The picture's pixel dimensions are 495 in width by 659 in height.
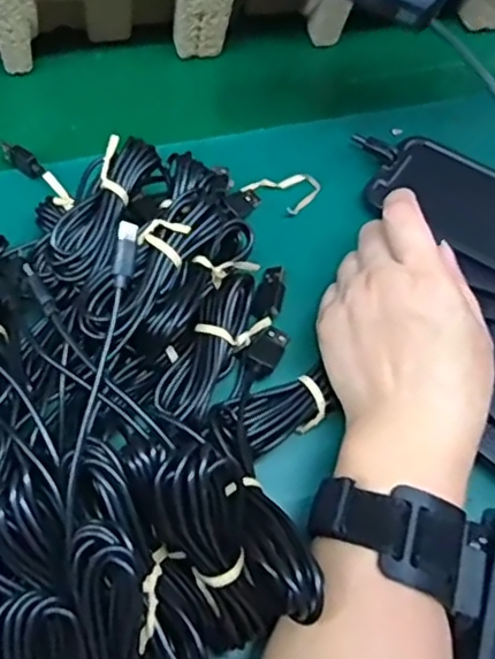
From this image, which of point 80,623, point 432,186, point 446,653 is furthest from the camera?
point 432,186

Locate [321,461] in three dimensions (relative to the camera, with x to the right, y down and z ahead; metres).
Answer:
(0.035, 0.062, 0.343)

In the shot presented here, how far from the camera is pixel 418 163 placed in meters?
0.43

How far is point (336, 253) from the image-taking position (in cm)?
39.1

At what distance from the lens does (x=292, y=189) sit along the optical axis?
412 millimetres

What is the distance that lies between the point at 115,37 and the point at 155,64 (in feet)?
0.12

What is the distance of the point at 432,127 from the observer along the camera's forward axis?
445 millimetres

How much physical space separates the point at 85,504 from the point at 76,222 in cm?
13.4

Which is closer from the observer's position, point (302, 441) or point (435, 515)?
point (435, 515)

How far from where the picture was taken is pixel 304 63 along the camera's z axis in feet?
1.59

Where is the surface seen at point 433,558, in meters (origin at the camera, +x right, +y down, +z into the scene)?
(0.067, 0.083, 0.271)

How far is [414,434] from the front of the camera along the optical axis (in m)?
0.29

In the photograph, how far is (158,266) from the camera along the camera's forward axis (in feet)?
1.02

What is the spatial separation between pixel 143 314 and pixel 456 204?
219 mm

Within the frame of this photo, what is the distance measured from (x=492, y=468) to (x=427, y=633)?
0.10 meters

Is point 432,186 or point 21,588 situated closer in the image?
point 21,588

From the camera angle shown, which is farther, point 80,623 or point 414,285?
point 414,285

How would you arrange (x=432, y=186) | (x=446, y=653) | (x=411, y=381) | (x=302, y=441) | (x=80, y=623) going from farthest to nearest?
(x=432, y=186) > (x=302, y=441) > (x=411, y=381) > (x=446, y=653) > (x=80, y=623)

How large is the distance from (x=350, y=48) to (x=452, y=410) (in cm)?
30.1

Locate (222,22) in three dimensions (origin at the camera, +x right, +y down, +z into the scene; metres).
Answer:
(-0.016, -0.213, 0.435)

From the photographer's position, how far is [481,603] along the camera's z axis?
11.44 inches

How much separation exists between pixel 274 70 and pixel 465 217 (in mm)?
179

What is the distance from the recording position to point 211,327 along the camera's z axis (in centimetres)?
33.3
